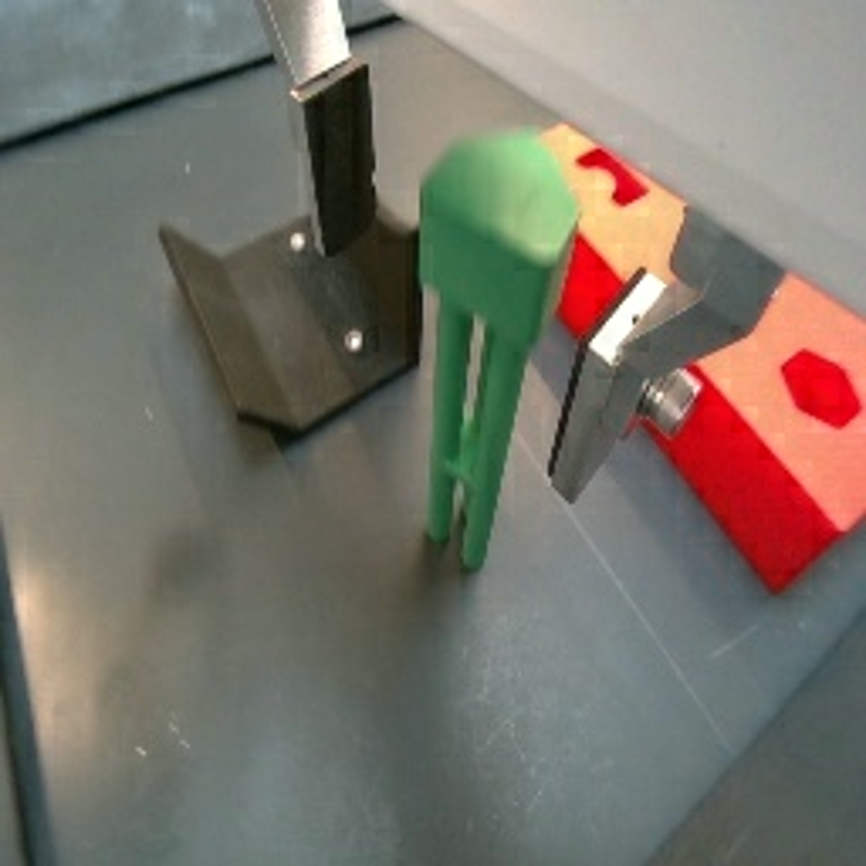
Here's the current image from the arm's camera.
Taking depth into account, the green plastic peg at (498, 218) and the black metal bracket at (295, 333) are 20 cm apart.
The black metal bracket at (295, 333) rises 6 cm from the table.
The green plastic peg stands 15 cm high.
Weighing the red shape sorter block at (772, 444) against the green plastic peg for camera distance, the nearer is the green plastic peg.
